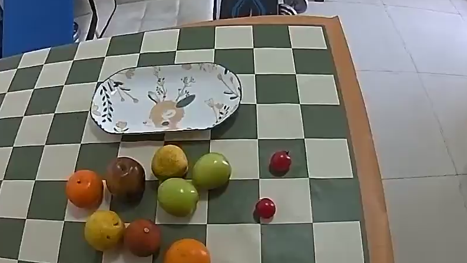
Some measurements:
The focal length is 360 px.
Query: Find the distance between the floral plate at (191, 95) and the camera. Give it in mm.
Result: 652 millimeters
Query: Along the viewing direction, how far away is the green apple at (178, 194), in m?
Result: 0.518 meters
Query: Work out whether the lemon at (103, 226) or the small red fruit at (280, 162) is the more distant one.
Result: the small red fruit
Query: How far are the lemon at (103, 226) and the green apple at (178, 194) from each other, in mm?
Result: 117 millimeters
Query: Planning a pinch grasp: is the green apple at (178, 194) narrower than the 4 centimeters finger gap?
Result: no
